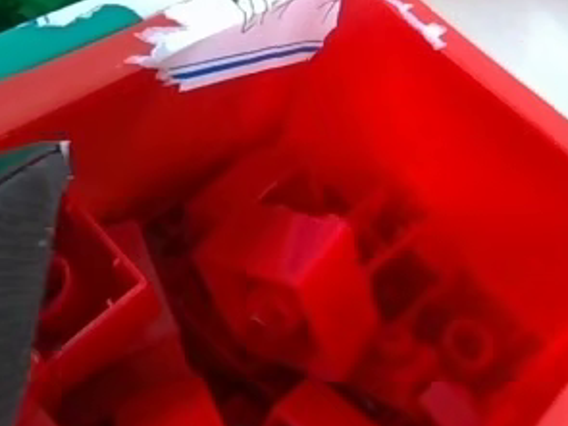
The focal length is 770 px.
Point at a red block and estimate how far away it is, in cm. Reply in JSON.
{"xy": [280, 268], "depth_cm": 16.9}
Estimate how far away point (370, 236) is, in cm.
19.8
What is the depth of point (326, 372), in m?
0.173
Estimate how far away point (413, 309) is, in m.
0.193
